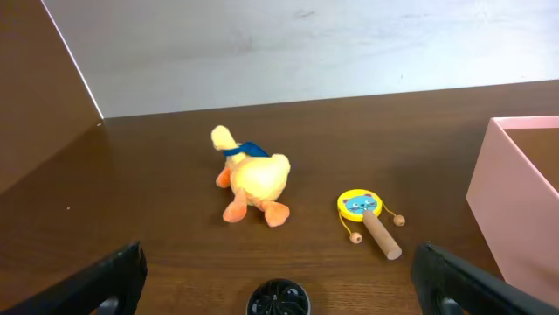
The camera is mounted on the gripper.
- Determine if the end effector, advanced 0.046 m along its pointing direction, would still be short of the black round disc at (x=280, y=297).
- yes
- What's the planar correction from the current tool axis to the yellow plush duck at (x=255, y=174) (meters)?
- In the tool frame, pointing the fingers straight at the yellow plush duck at (x=255, y=174) calls for a shift of 0.030 m left and 0.093 m down.
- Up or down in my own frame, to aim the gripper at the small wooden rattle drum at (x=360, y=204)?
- To aim directly at the small wooden rattle drum at (x=360, y=204), the end effector must shift, in its own frame, down.
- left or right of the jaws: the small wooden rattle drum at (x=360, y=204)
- It's right for the small wooden rattle drum at (x=360, y=204).
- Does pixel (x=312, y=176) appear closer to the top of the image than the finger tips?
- Yes.
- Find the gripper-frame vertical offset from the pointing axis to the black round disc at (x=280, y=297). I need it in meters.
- Move 0.135 m down.
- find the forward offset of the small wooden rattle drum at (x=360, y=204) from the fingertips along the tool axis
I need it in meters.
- Approximately 0.199 m.
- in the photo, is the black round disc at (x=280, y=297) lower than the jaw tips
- Yes.
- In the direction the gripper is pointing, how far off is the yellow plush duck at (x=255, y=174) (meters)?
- The yellow plush duck at (x=255, y=174): 0.222 m.
